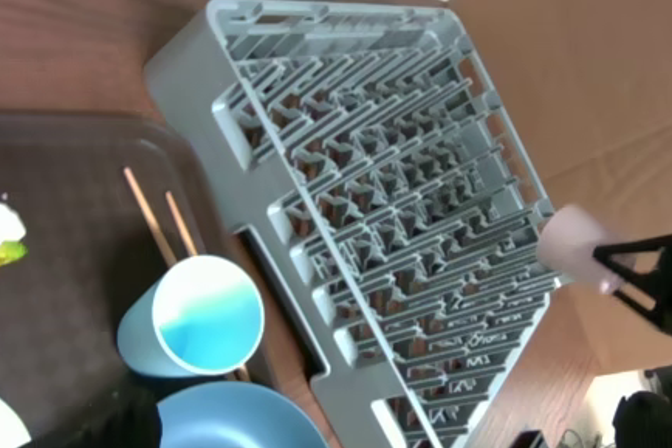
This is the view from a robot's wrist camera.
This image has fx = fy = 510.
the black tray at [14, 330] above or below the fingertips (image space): above
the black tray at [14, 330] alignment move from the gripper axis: left by 0.234 meters; down by 0.115 meters
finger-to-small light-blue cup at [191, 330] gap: 0.318 meters
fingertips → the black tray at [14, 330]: 0.317 meters
